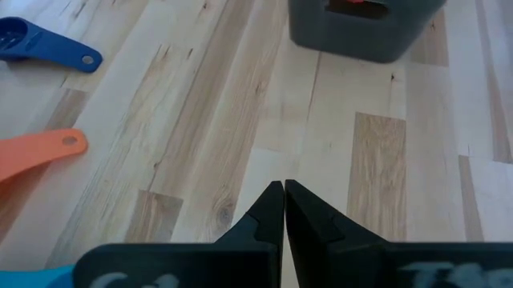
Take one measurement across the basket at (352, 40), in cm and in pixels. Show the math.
True span ≈ 12.1 cm
Edge pixels: (289, 31), (421, 31)
Span in pixels = 421 − 289 = 132 px
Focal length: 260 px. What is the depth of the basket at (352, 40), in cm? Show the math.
Distance = focal length × true span ÷ span in pixels = 260 × 12.1 ÷ 132 = 23.8 cm
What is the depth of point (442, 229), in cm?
19.8
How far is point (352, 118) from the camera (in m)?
0.24
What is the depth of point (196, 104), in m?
0.26
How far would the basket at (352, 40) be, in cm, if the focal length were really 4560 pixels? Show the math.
Distance = focal length × true span ÷ span in pixels = 4560 × 12.1 ÷ 132 = 418.0 cm
